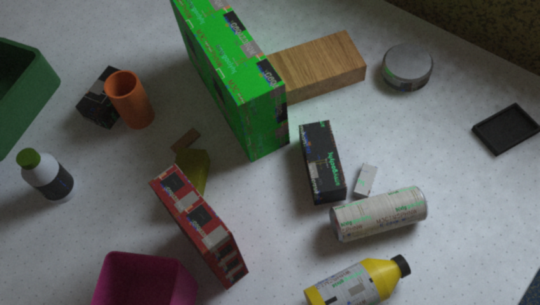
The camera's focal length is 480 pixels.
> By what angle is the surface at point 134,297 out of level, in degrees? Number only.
0
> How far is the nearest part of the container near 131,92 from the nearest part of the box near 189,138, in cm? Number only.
6.7
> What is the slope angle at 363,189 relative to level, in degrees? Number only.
0
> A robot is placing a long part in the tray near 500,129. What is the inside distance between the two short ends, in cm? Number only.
7.9
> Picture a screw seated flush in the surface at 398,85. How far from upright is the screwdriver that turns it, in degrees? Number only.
90
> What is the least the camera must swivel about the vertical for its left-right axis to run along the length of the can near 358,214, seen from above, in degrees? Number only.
15
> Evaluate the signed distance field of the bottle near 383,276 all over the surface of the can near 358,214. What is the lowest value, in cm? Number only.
3.3
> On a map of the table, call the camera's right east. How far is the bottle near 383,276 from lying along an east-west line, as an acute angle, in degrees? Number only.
25
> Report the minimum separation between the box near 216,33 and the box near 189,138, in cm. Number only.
5.1
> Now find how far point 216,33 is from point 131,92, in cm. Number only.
16.9
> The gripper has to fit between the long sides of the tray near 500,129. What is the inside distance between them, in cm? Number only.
5.2
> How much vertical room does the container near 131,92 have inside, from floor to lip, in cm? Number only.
8.8
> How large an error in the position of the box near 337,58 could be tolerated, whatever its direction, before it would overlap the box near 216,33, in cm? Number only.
1.5
